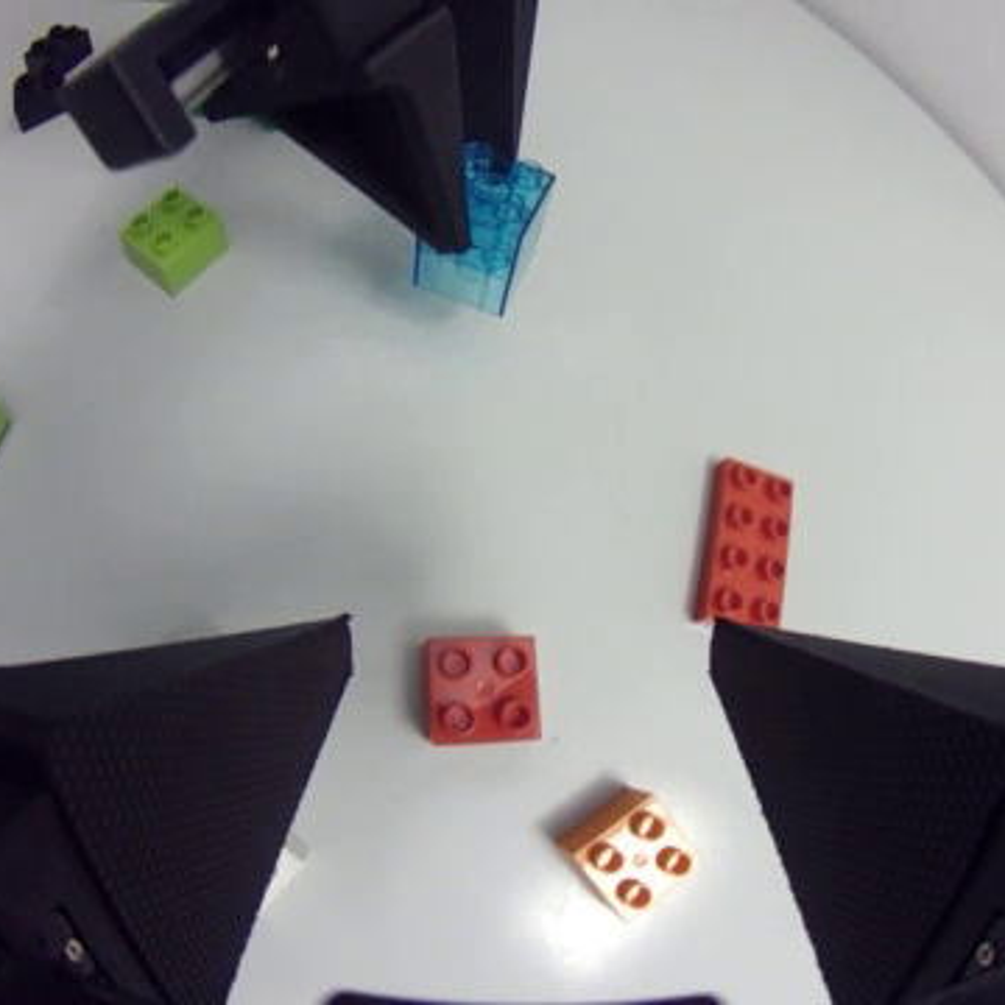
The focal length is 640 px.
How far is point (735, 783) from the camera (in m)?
0.198
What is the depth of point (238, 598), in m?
0.180
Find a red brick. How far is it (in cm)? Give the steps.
Pixel: (481, 688)
Opposite edges: (422, 693), (537, 685)
Apparent span = sqrt((537 - 422)^2 + (693 - 685)^2) = 115 px
Physical span ≈ 3.2 cm
Depth = focal length * physical span / apparent span = 640 * 3.2 / 115 = 17.8 cm
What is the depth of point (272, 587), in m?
0.185
